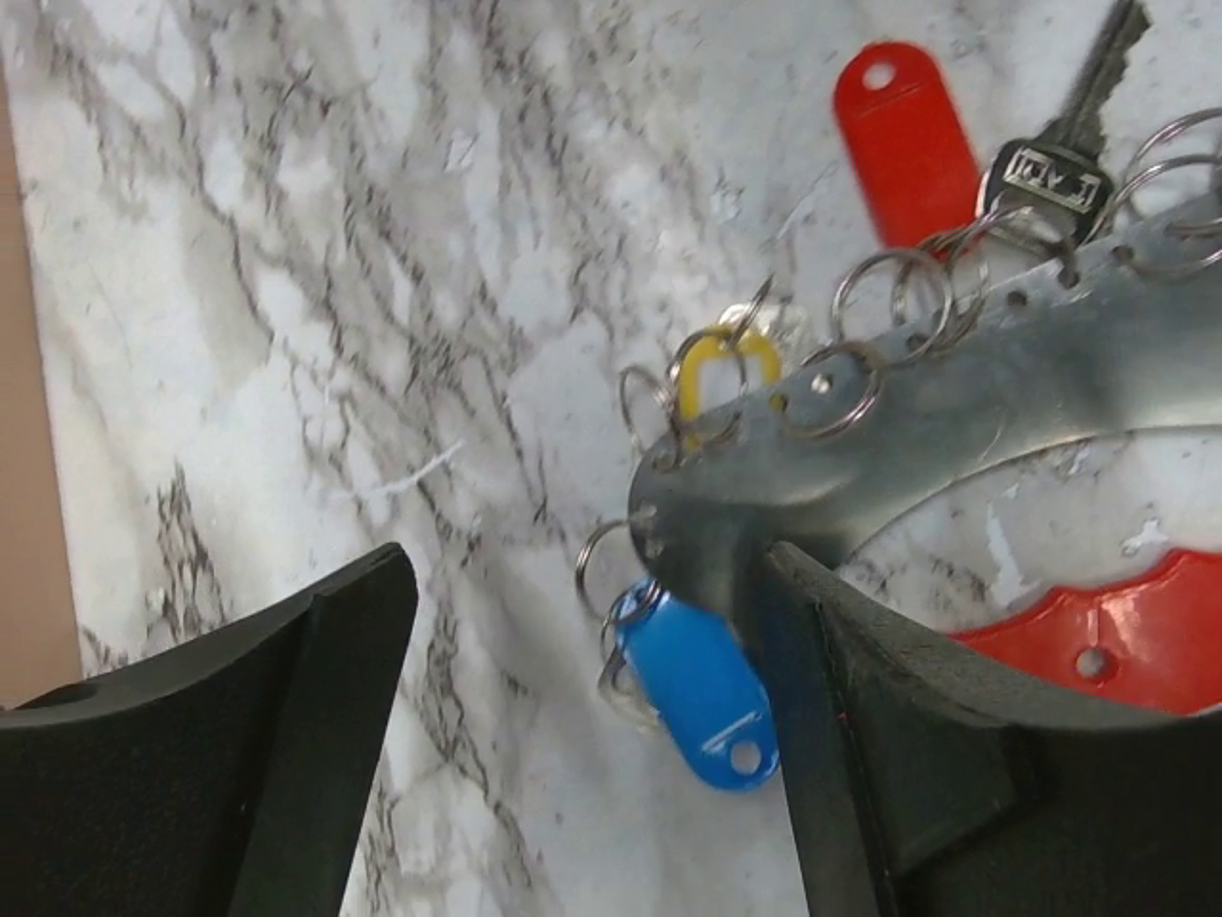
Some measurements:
- If you cut the photo in half but wanted to keep the red tag at (909, 151), which half would you keep, right or left?
= right
- If this photo were flipped upside down, would the yellow tag at (711, 381) appear above the blue tag at (684, 658)?
= no
- Drawing a vertical line through the blue tag at (684, 658), how many of the silver key at (1054, 170) and the blue tag at (684, 658) lie strictly to its left in the picture: one or none?
= none
- After turning the printed photo 180 degrees, which side of the red tag at (909, 151) is the yellow tag at (711, 381) on, right or left?
= right
- From which side should air be blown at the silver key at (1054, 170) to move it away from the photo's middle, left or right?
= left
